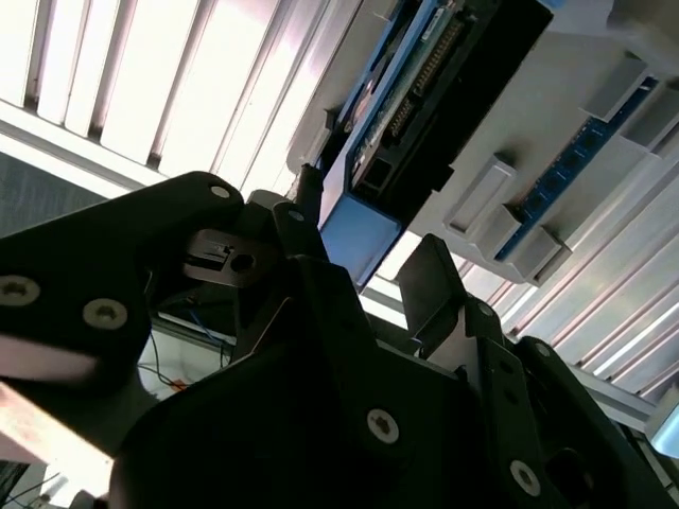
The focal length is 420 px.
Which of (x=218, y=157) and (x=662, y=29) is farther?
(x=218, y=157)

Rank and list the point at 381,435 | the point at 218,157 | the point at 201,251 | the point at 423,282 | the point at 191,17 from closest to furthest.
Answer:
the point at 381,435 < the point at 201,251 < the point at 423,282 < the point at 191,17 < the point at 218,157

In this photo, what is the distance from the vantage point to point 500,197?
0.933 ft

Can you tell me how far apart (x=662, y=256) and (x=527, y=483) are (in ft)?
1.104

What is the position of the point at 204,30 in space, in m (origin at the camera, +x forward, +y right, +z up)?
(0.241, -0.077, 0.129)

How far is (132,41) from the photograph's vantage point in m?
0.244

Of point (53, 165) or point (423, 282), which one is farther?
point (53, 165)

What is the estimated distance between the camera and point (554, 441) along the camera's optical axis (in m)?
0.096

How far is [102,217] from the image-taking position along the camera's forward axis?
8.0 centimetres

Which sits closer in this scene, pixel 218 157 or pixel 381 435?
pixel 381 435

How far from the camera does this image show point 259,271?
104 millimetres

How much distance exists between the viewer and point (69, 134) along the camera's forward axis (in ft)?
0.892

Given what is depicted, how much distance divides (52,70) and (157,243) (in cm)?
24.4

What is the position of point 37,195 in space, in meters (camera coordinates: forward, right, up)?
(1.205, -0.872, 0.165)

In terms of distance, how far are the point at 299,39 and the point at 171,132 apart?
0.334 feet

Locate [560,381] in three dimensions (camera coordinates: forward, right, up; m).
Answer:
(0.104, 0.055, -0.032)

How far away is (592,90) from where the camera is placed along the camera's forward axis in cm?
25.1

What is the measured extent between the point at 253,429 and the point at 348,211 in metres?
0.079

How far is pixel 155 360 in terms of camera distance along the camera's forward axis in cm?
133.0

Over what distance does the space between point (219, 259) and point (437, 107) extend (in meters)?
0.072

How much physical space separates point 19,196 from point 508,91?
4.615 ft

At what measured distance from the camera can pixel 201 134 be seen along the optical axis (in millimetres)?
273

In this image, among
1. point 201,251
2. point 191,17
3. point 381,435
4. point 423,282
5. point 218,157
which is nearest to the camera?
point 381,435
